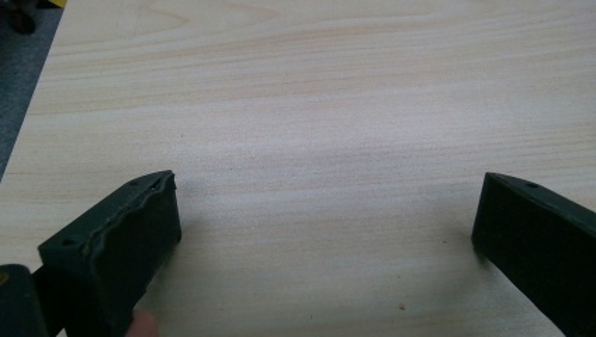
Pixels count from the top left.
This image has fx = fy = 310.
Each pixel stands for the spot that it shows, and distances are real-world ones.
From point column 478, row 129 to point column 262, row 226 it is 86 mm.
The straight-line distance between point column 288, row 223 and point column 523, row 110 is 100 mm.
The depth of point column 478, row 129 is 112 mm.
The depth of point column 288, row 223 is 97 mm.
Along the camera's viewing axis, point column 34, row 136 is 114 mm out.
The camera depth at point column 287, row 228 is 96 mm.
Point column 523, row 110 lies at roughly 116 mm from the camera.
